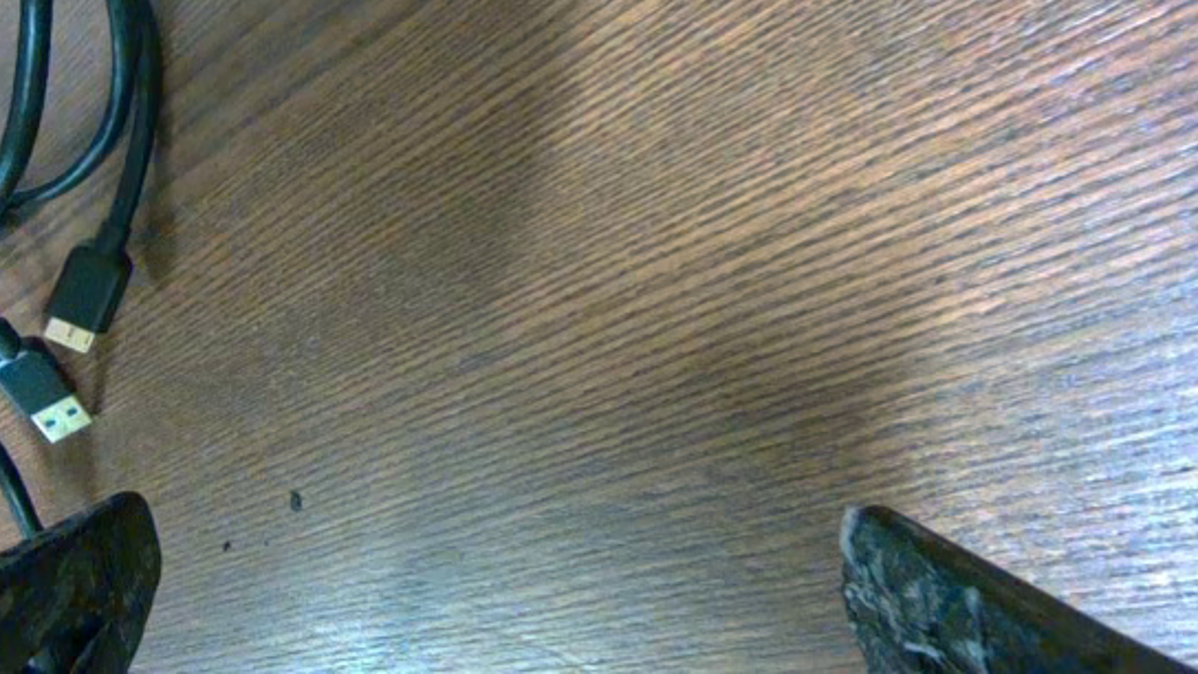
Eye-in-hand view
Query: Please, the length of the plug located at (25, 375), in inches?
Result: approx. 1.1 inches
